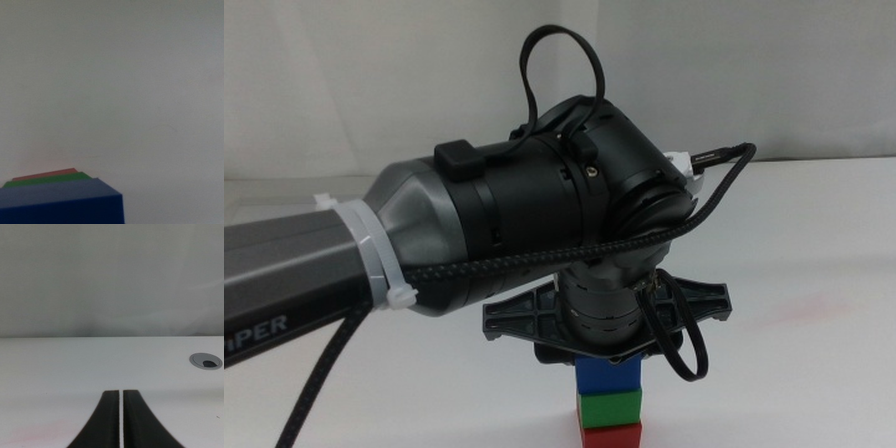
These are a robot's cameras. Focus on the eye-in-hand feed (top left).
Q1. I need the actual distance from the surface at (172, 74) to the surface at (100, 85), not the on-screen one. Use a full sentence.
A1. The surface at (172, 74) and the surface at (100, 85) are 61 mm apart.

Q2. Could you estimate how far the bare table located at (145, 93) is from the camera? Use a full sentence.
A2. The distance between the lens and the bare table located at (145, 93) is 234 mm.

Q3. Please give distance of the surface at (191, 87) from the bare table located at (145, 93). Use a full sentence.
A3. The estimated distance from the bare table located at (145, 93) to the surface at (191, 87) is 39 mm.

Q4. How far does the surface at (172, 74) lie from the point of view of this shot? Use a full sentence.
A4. From the viewpoint of this photo, the surface at (172, 74) is 238 mm away.

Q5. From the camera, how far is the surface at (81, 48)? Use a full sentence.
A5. In this image, the depth of the surface at (81, 48) is roughly 231 mm.

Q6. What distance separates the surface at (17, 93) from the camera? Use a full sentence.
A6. The depth of the surface at (17, 93) is 223 mm.

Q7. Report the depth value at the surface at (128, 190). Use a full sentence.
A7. In this image, the depth of the surface at (128, 190) is roughly 238 mm.

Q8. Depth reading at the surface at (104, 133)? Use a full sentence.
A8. From the lens, the surface at (104, 133) is about 232 mm away.

